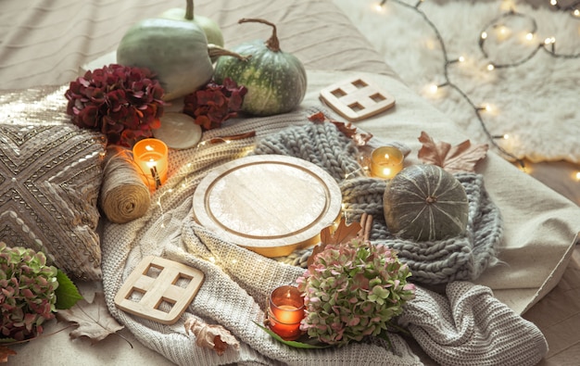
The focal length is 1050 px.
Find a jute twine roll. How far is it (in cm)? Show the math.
Location: (122, 188)
Edges: (116, 147), (128, 221)
Span in pixels = sqrt((128 - 116)^2 + (221 - 147)^2) = 75 px
True span: about 12.3 cm
Distance from the camera = focal length * true span / span in pixels = 1050 * 12.3 / 75 = 172.2 cm
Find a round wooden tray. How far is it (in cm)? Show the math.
Location: (268, 203)
Edges: (194, 201), (340, 205)
Span in pixels = sqrt((340 - 194)^2 + (205 - 201)^2) = 146 px
True span: about 24.3 cm
Distance from the camera = focal length * true span / span in pixels = 1050 * 24.3 / 146 = 174.8 cm
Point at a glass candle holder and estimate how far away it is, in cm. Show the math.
Location: (285, 312)
Edges: (285, 285), (287, 340)
Span in pixels = sqrt((287 - 285)^2 + (340 - 285)^2) = 55 px
True span: about 8.1 cm
Distance from the camera = focal length * true span / span in pixels = 1050 * 8.1 / 55 = 154.6 cm
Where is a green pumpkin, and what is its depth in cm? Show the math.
Location: (265, 75)
Edges: (232, 48), (298, 104)
Span in pixels = sqrt((298 - 232)^2 + (104 - 48)^2) = 87 px
True span: about 15.9 cm
Distance from the camera = focal length * true span / span in pixels = 1050 * 15.9 / 87 = 191.9 cm
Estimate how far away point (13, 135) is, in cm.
165.8
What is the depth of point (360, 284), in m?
1.49
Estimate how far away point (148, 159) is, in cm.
180.9
